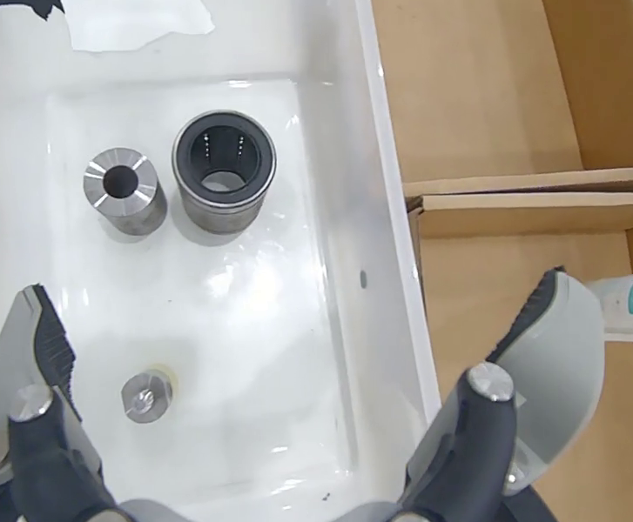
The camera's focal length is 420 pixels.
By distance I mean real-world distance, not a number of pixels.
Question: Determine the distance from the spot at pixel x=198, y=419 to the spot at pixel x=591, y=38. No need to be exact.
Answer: 39 centimetres

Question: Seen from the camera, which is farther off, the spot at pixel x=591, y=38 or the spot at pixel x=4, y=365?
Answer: the spot at pixel x=591, y=38

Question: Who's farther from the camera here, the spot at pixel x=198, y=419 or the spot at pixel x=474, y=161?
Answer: the spot at pixel x=474, y=161

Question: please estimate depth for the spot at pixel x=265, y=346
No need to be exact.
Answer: 26 centimetres

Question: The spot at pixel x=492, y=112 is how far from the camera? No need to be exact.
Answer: 32 centimetres

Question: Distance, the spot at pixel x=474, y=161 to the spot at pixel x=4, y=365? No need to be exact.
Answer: 30 centimetres

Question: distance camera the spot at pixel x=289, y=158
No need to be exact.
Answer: 28 centimetres

